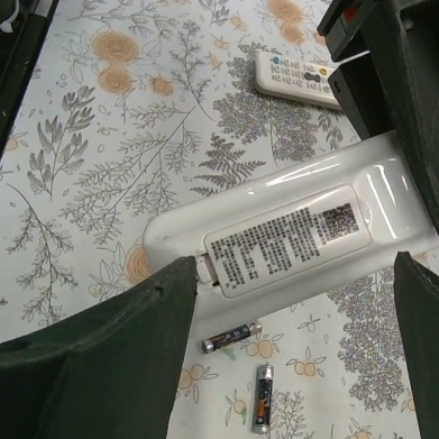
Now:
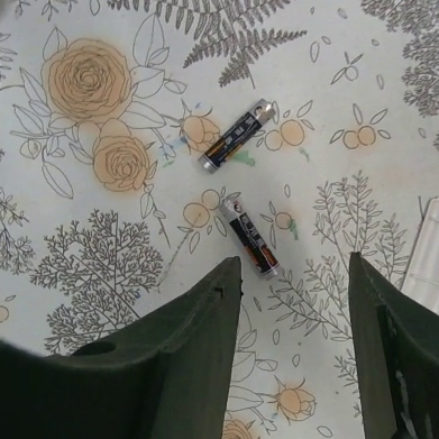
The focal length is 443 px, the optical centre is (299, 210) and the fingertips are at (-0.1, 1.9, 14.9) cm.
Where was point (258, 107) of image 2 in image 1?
[253, 323]
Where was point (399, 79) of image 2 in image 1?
[337, 341]
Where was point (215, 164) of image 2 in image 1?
[214, 348]
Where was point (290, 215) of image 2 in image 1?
[245, 404]
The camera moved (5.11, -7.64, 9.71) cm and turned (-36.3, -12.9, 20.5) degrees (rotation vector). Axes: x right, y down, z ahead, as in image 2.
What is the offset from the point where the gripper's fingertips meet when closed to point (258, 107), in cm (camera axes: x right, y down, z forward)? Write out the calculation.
Match in image 1: (253, 323)
Lens distortion: small
With the camera's turn undone = (253, 323) rotated by (36.3, 12.9, -20.5) degrees = (346, 26)
Shift in x = 346 - 258 = 88 px
Pixels from centre = 346 - 299 = 47 px
Depth = (focal length * move right - pixels from centre * move ahead) / shift = (443 * 5.11 - 47 * 9.71) / 88 = (2263.73 - 456.37) / 88 = 1807.36 / 88 = 20.5 cm
Right of the camera = (x - centre x) * depth / focal length = (258 - 299) * 20.5 / 443 = -1.9 cm
Down from the camera = (y - centre y) * depth / focal length = (107 - 210) * 20.5 / 443 = -4.8 cm
Offset = (right, down, depth) - fingertips = (-1.9, -4.8, 20.5) - (-0.1, 1.9, 14.9) = (-1.8, -6.7, 5.6) cm
Would closing now pinch that exact spot? no
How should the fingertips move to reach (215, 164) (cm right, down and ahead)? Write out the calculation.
Match in image 1: (214, 348)
Lens distortion: small
With the camera's turn undone = (214, 348) rotated by (36.3, 12.9, -20.5) degrees = (318, 65)
Shift in x = 318 - 215 = 103 px
Pixels from centre = 318 - 299 = 19 px
Depth = (focal length * move right - pixels from centre * move ahead) / shift = (443 * 5.11 - 19 * 9.71) / 103 = (2263.73 - 184.49) / 103 = 2079.24 / 103 = 20.2 cm
Right of the camera = (x - centre x) * depth / focal length = (215 - 299) * 20.2 / 443 = -3.8 cm
Down from the camera = (y - centre y) * depth / focal length = (164 - 210) * 20.2 / 443 = -2.1 cm
Offset = (right, down, depth) - fingertips = (-3.8, -2.1, 20.2) - (-0.1, 1.9, 14.9) = (-3.7, -4.0, 5.3) cm
Would closing now pinch that exact spot? no
